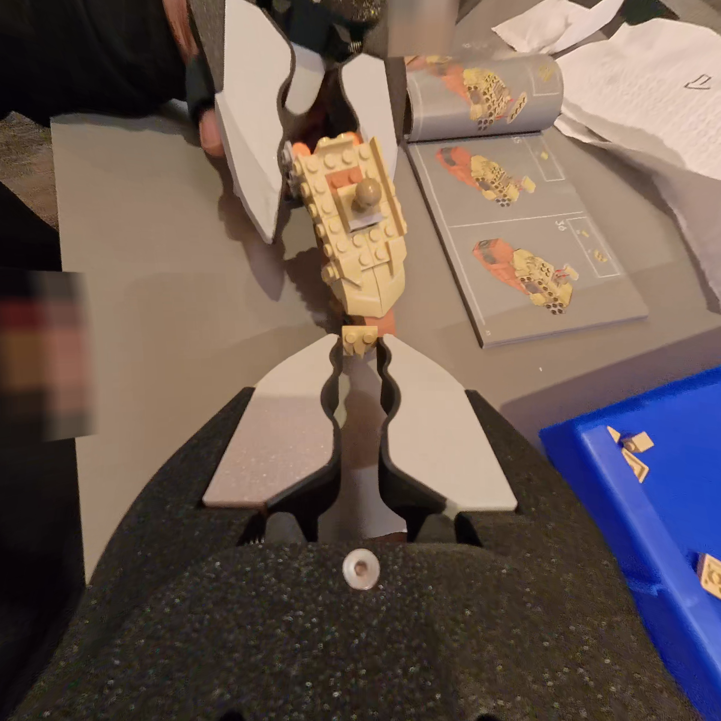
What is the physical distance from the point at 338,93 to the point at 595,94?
0.908 feet

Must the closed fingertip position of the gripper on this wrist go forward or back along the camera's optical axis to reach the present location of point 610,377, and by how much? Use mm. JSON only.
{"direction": "forward", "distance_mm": 50}

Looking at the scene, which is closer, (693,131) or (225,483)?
(225,483)

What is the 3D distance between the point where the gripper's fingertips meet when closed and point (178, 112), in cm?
27.1

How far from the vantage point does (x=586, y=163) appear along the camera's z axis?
0.870 ft

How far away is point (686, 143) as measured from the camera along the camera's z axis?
0.240m

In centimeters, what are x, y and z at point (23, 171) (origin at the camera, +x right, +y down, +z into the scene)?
(-142.4, -79.8, 127.7)

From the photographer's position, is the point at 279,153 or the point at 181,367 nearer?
the point at 279,153

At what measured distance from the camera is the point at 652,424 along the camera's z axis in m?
0.182

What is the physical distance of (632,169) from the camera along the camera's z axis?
266 mm

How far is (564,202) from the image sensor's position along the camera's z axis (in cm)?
24.2

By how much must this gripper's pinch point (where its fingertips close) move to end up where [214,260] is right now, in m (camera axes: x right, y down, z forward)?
(-0.099, -0.059, 0.062)

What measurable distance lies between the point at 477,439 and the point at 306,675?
58mm

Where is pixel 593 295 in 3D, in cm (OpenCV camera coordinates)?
(16.4, -4.6, 21.3)

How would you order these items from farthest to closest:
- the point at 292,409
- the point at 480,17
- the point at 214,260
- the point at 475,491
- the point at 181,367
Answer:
1. the point at 480,17
2. the point at 214,260
3. the point at 181,367
4. the point at 292,409
5. the point at 475,491

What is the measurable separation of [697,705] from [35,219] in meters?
0.459

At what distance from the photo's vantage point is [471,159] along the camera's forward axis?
250 millimetres

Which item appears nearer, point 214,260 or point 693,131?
point 214,260

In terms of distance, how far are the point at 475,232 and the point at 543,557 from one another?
221 mm

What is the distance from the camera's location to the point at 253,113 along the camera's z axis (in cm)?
12.4

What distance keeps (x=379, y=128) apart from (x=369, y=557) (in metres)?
0.180

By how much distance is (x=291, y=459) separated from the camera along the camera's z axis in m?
0.072

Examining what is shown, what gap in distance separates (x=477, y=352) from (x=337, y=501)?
0.123 metres

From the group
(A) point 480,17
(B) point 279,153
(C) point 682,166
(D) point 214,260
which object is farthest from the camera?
(A) point 480,17

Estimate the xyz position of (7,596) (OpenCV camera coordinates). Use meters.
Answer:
(-0.190, 0.127, 0.163)

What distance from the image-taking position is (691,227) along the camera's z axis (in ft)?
0.779

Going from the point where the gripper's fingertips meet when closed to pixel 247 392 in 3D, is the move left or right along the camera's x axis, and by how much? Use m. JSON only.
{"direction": "left", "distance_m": 0.035}
